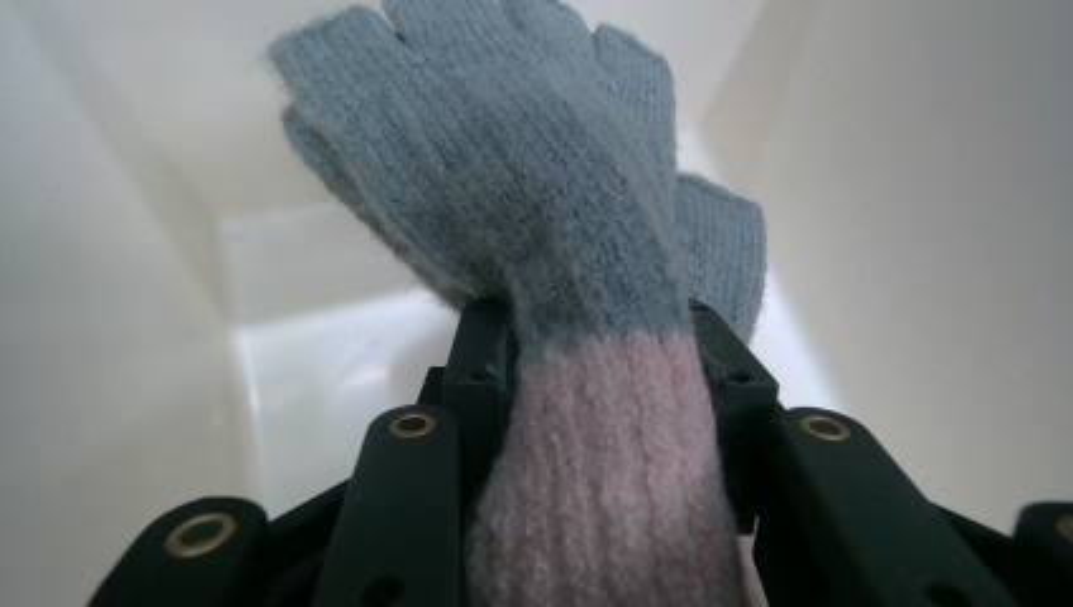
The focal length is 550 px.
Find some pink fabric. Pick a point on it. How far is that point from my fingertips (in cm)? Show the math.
Where the fingertips would meet: at (586, 335), depth ≈ 11.2 cm
Pink fabric: at (601, 529), depth ≈ 6.7 cm
Ahead = object depth − fingertip depth = 6.7 − 11.2 = -4.5 cm
Right of the fingertips ≈ -0.2 cm
Down from the fingertips ≈ 2.1 cm
Distance = √(ahead² + right² + down²) = √((-4.5)² + (-0.2)² + 2.1²) = 5.0 cm
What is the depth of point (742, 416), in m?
0.08
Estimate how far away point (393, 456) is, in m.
0.07
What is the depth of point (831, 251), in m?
0.21
